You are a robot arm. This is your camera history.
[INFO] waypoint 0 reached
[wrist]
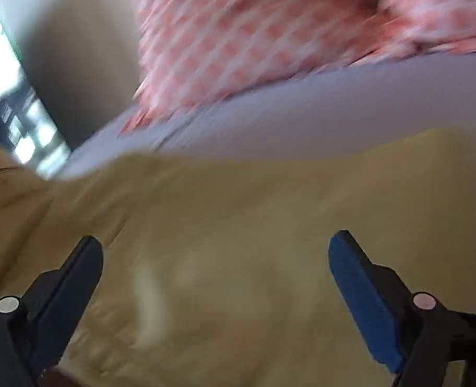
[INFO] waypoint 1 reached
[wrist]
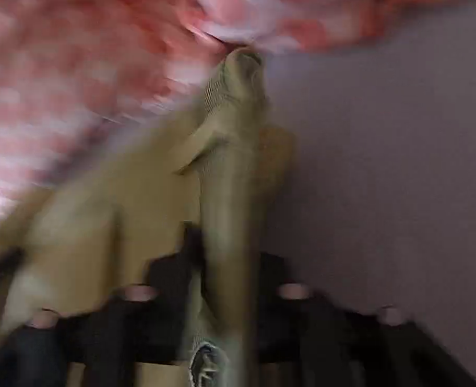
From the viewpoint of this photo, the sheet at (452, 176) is 96mm away.
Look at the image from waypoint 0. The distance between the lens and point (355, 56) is 392mm.
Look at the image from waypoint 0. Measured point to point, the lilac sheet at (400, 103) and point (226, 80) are 276mm apart.
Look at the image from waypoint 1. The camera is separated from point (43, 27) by 240mm.
